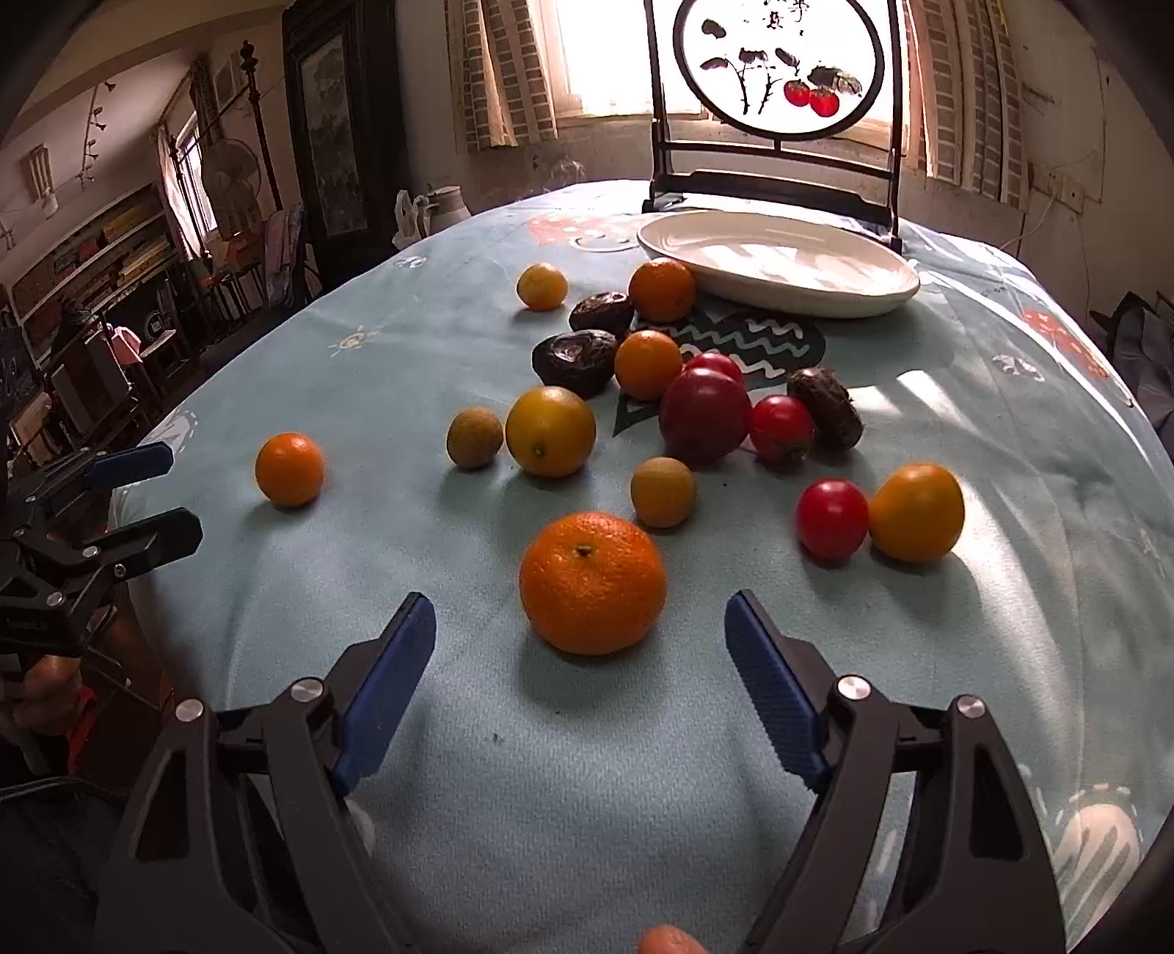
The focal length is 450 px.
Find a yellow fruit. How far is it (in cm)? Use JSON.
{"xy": [552, 422], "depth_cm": 17.6}
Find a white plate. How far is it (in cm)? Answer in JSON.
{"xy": [776, 263], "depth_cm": 36.3}
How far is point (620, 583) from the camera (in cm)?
12.2
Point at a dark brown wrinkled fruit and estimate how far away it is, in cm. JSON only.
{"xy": [817, 389], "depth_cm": 17.5}
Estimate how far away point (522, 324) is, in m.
0.315
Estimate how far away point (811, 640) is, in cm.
12.6
